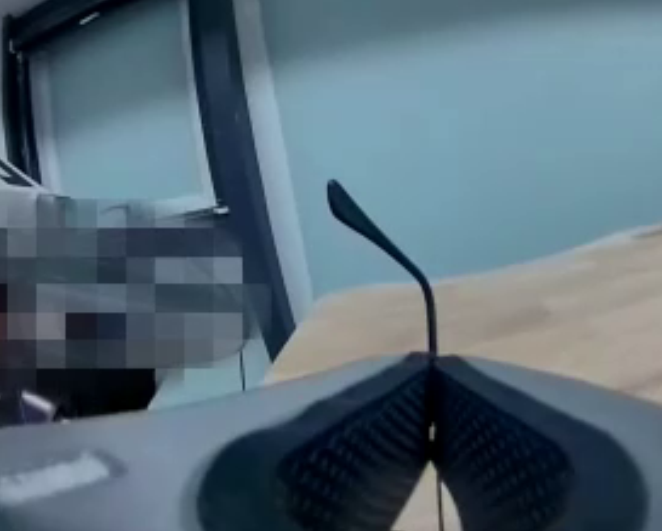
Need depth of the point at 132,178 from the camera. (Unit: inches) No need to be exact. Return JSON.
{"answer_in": 47}
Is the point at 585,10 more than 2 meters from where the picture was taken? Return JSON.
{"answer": false}
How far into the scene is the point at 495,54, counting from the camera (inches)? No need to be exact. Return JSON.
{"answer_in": 33}
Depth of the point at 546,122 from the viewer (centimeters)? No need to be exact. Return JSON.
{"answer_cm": 86}
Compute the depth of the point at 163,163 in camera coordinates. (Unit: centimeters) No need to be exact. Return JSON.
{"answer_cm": 116}
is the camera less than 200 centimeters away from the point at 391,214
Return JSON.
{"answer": true}
